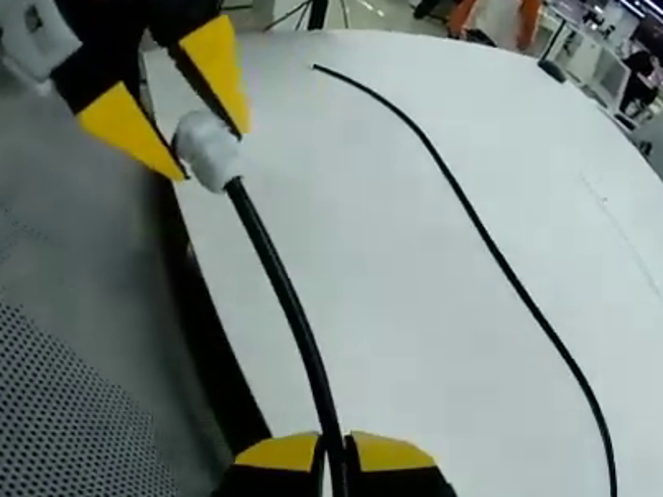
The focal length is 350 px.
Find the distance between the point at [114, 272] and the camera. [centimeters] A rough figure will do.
23
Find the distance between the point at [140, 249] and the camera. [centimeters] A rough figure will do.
24
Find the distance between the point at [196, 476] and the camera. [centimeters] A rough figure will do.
17
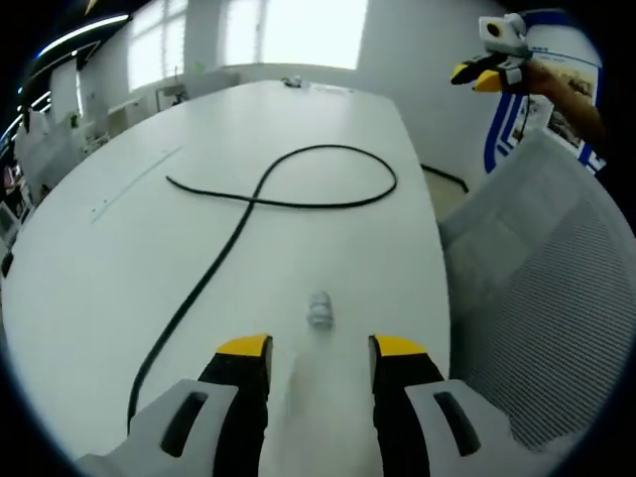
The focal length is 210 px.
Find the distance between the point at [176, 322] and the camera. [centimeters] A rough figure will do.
17
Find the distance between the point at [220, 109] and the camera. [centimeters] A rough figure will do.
69
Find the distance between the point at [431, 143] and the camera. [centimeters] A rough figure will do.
193
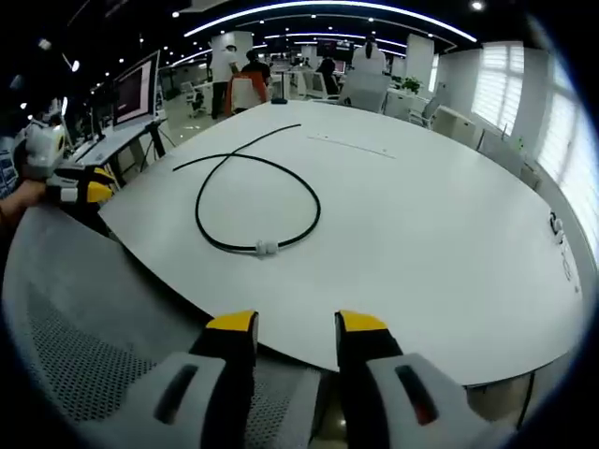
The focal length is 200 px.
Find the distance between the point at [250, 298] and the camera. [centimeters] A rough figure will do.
24
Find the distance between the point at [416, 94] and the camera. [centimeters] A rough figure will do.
238
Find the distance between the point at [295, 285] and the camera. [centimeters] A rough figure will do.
26
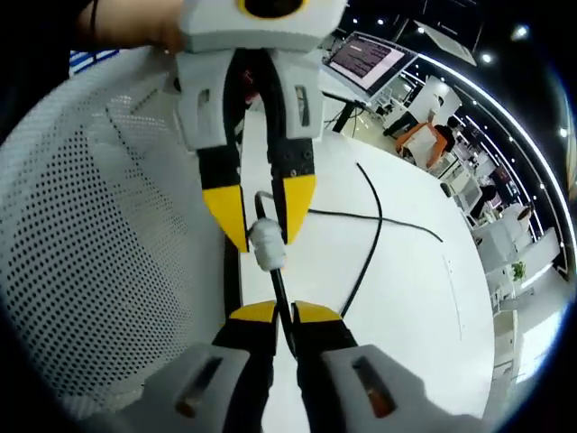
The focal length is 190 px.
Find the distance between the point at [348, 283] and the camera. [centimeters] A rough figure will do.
27
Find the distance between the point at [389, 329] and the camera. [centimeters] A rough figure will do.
25
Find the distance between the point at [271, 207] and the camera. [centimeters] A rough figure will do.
30
